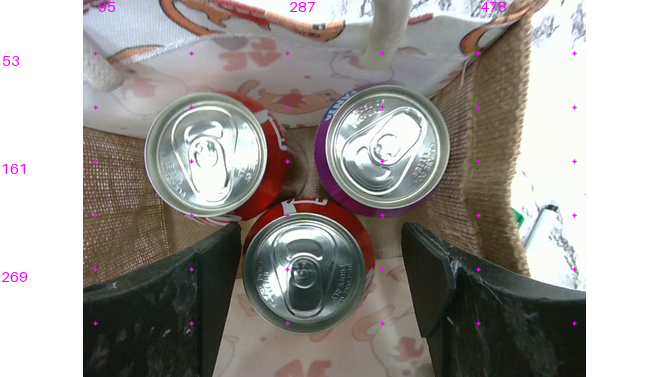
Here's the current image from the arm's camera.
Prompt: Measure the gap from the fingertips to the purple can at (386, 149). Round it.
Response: Measured at the fingertips, my distance to the purple can at (386, 149) is 5 centimeters.

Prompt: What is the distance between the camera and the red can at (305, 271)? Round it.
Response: The estimated depth of the red can at (305, 271) from the camera is 13 centimeters.

